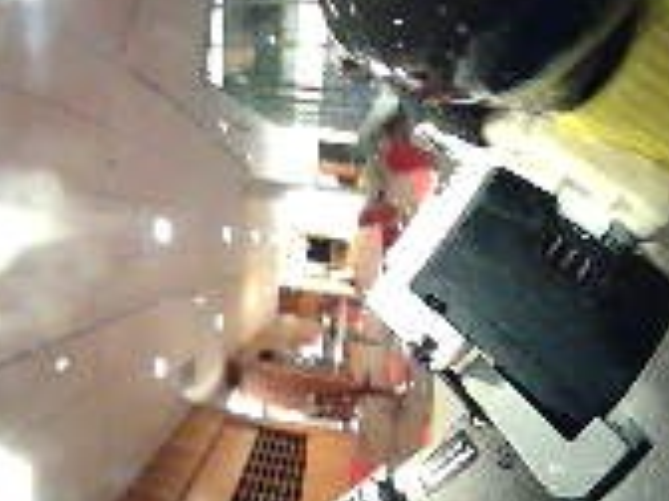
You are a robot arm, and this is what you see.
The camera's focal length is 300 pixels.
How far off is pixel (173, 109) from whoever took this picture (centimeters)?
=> Somewhere near 320 centimeters.
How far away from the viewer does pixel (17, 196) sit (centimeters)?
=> Its depth is about 138 centimeters.
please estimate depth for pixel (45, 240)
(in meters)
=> The depth is 1.66 meters.
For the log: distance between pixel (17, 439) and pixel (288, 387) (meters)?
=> Approximately 4.73 meters.
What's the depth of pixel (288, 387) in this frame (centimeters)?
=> Maybe 544 centimeters.
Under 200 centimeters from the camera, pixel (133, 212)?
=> No
